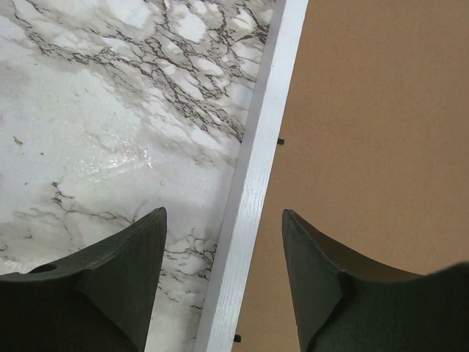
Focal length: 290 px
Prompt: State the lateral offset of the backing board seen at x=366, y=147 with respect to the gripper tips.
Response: The horizontal offset in the image from the tool tip to the backing board seen at x=366, y=147 is 11.6 centimeters right.

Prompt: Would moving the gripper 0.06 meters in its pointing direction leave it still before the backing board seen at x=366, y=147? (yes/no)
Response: yes

